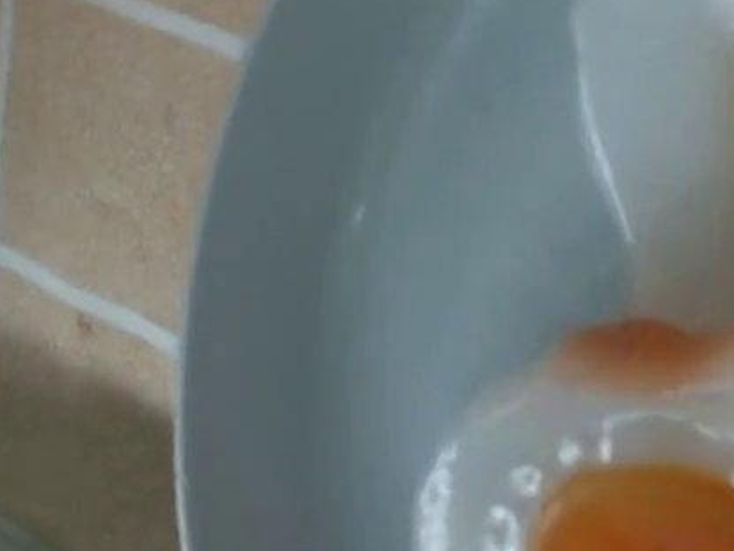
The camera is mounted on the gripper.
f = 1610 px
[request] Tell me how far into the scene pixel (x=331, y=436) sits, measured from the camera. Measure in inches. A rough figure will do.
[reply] about 7 inches
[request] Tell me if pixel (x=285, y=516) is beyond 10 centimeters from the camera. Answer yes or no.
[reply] yes
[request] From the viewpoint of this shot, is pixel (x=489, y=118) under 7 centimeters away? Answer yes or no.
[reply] no
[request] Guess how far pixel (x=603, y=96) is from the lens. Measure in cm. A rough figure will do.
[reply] about 15 centimeters
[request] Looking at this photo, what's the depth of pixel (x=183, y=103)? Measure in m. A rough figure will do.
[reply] about 0.20 meters
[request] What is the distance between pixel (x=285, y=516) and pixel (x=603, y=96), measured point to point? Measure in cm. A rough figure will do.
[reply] about 7 centimeters
